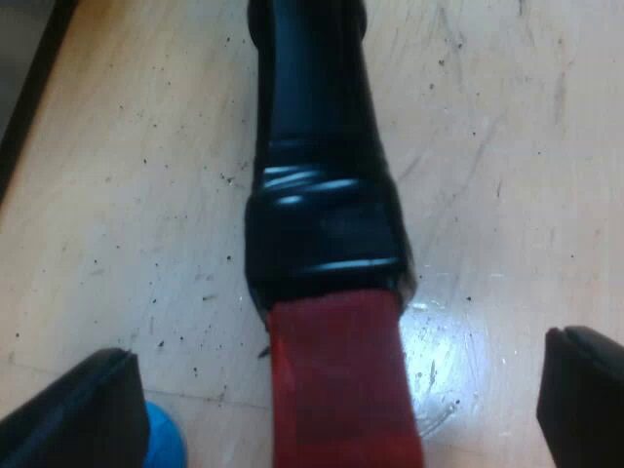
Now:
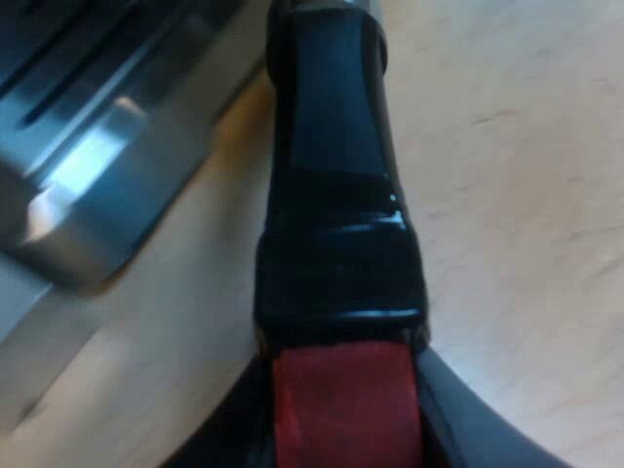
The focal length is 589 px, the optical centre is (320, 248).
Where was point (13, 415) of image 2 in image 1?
out of view
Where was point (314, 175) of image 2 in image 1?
moved
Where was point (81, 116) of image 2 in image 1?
out of view
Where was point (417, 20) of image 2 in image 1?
[131, 103]
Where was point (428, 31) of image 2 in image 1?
[145, 111]
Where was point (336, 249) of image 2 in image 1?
moved
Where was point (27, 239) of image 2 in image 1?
out of view
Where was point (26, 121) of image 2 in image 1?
out of view
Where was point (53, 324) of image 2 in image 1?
out of view
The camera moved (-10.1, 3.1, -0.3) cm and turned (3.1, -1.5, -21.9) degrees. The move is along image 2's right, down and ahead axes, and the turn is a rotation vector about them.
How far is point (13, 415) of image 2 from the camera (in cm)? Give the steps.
Same point in image 1: out of view, so can't triangulate
Depth by eye: about 21.0 cm
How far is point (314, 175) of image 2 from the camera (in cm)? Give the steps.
Same point in image 1: it moved, so can't triangulate
Depth by eye: about 9.9 cm
